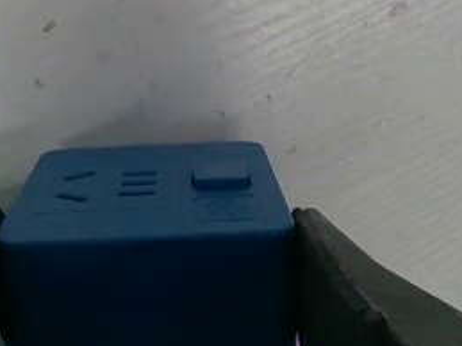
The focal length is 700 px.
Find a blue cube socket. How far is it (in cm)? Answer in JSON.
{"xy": [148, 254], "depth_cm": 12.6}
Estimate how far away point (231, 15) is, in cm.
18.7
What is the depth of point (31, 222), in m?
0.133
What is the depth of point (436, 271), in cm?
21.8
